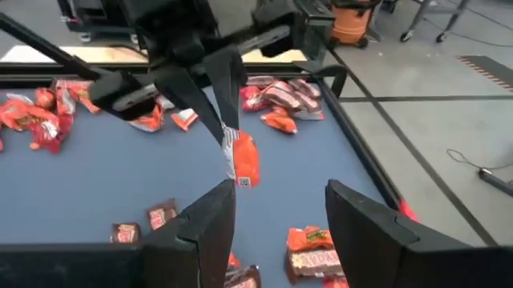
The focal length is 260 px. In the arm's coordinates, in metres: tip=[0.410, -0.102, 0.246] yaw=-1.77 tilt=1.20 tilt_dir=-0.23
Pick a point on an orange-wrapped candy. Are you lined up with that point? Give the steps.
Orange-wrapped candy: pixel (310, 238)
Where the gripper would land, going straight down: below the image
Offset right in the image: about 0.076 m
Offset up in the image: about 0.102 m
Image right, in the arm's axes = (cos(yaw), sin(yaw)) = (cos(-1.77), sin(-1.77)) = (-0.198, -0.980)
Image up, in the arm's axes = (-sin(yaw), cos(yaw)) = (0.980, -0.198)
Move = offset right * image right + offset up * image up = 0.076 * (-0.198, -0.980) + 0.102 * (0.980, -0.198) = (0.085, -0.095) m
Goal = tip + move = (0.410, -0.102) + (0.085, -0.095) = (0.495, -0.197) m
Length of the move = sqrt(0.085^2 + (-0.095)^2) = 0.127 m
Lined up (within 0.02 m)? 0.127 >= 0.02, so no
